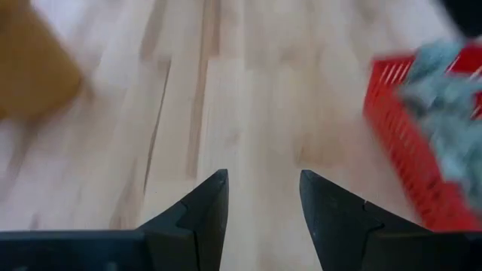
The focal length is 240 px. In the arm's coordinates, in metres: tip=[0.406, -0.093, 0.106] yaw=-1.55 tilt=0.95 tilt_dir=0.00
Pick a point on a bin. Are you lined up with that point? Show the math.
Bin: at (407, 143)
Going straight down, the gripper lands at: (252, 233)
Offset right in the picture ~ 0.119 m
Offset up in the picture ~ 0.057 m
Picture right, in the arm's axes = (cos(yaw), sin(yaw)) = (cos(-1.55), sin(-1.55)) = (0.021, -1.000)
Picture up, in the arm's axes = (-sin(yaw), cos(yaw)) = (1.000, 0.021)
Move = offset right * picture right + offset up * picture up = 0.119 * (0.021, -1.000) + 0.057 * (1.000, 0.021) = (0.059, -0.118) m
Target = tip + move = (0.406, -0.093) + (0.059, -0.118) = (0.465, -0.211) m
Distance to move = sqrt(0.059**2 + (-0.118)**2) = 0.132 m
Lined up (within 0.02 m)? 0.132 >= 0.02, so no
